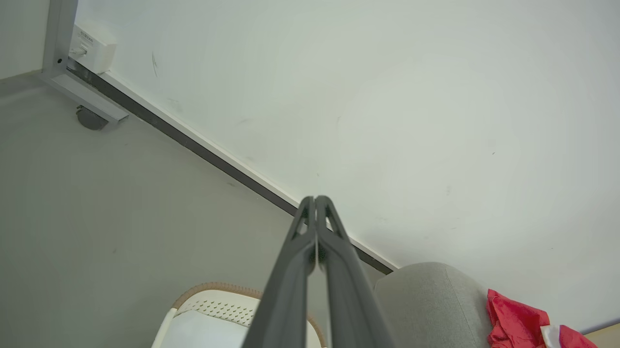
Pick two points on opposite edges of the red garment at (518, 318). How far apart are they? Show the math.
True size ≈ 12.1 cm
Edge pixels: (489, 318), (548, 318)
Size in pixels = 548 - 489 = 59 px
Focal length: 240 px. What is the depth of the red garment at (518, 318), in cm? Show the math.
Distance = focal length × true size / size in pixels = 240 × 12.1 / 59 = 49.2 cm
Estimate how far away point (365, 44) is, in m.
0.546
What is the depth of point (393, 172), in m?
0.735
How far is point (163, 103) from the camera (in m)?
0.662
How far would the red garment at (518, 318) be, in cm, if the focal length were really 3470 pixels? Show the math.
Distance = focal length × true size / size in pixels = 3470 × 12.1 / 59 = 711.6 cm
